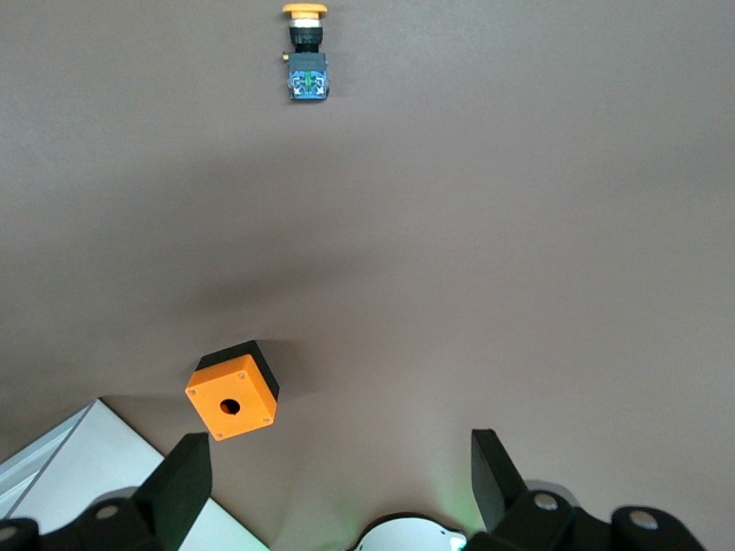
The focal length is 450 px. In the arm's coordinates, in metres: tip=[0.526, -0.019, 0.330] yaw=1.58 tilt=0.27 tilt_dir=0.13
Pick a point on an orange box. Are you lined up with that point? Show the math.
Orange box: at (233, 389)
Where the gripper would land: (346, 216)
Gap right in the picture ≈ -0.124 m
Gap up in the picture ≈ -0.171 m
Picture right, in the arm's axes = (cos(yaw), sin(yaw)) = (cos(1.58), sin(1.58)) = (-0.009, 1.000)
Picture up, in the arm's axes = (-sin(yaw), cos(yaw)) = (-1.000, -0.009)
Move = gap right * picture right + gap up * picture up = -0.124 * (-0.009, 1.000) + (-0.171) * (-1.000, -0.009) = (0.172, -0.122) m
Target = tip + move = (0.526, -0.019) + (0.172, -0.122) = (0.698, -0.141) m
Length of the move = sqrt(0.172^2 + (-0.122)^2) = 0.211 m
Lined up (within 0.02 m)? 0.211 >= 0.02, so no
